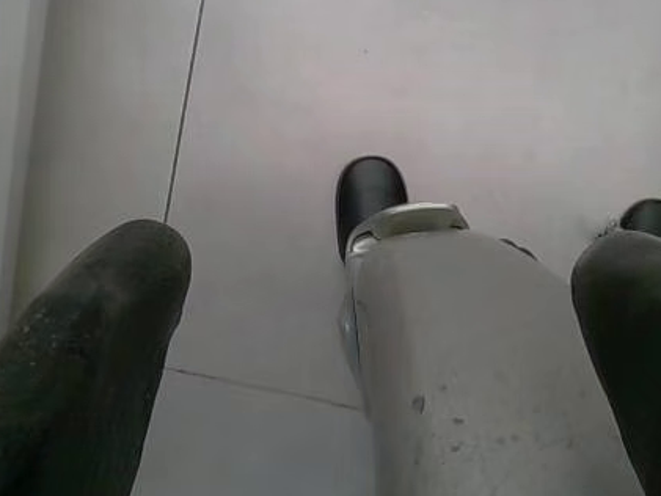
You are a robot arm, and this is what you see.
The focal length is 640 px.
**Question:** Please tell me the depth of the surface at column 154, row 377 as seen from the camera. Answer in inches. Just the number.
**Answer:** 3.4

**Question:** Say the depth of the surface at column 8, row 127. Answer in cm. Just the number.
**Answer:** 50.7

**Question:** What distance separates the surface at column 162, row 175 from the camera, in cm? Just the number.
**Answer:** 62.1

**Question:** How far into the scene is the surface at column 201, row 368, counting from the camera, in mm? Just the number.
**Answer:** 658

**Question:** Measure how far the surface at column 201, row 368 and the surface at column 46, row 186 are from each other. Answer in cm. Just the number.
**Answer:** 23.6

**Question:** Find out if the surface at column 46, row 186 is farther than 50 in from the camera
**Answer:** no

